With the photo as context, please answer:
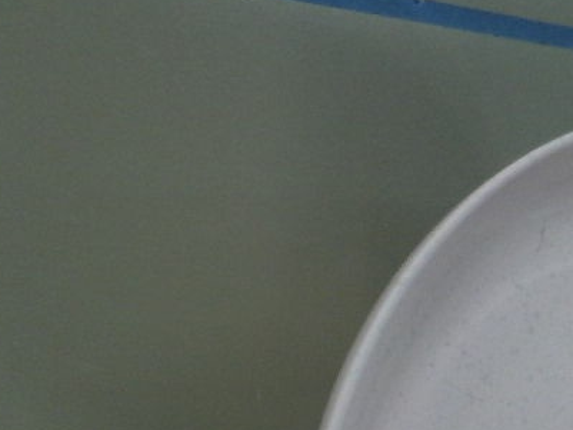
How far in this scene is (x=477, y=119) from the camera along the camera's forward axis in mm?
296

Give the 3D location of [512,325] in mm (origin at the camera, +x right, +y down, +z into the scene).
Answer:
(63, 31, 188)

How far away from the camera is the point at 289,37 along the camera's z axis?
0.264 meters

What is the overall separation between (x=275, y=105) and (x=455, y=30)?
0.090 m

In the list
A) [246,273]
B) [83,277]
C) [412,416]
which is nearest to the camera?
[412,416]

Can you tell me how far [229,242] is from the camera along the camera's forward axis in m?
0.254

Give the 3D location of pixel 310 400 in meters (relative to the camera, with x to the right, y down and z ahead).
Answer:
(0.010, 0.074, 0.264)

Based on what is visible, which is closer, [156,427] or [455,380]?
[455,380]

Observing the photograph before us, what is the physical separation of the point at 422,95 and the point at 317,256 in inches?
3.26

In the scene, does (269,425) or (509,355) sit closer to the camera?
(509,355)

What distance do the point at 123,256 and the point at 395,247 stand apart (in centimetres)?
11.3

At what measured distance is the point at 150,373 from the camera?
0.242m

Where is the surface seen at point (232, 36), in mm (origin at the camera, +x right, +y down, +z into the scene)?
(-21, -68, 256)

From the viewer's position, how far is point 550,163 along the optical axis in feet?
0.577

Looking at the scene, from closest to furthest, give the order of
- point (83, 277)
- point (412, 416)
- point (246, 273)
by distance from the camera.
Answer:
point (412, 416) < point (83, 277) < point (246, 273)

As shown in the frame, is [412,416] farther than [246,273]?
No

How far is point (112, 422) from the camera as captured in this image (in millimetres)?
237

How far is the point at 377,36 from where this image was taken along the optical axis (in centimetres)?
27.8

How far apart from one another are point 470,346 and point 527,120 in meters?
0.156

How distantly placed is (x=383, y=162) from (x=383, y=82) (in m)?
0.033

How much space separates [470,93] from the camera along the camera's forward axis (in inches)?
11.61

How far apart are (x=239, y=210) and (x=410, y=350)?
0.336 feet

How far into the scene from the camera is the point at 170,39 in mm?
247
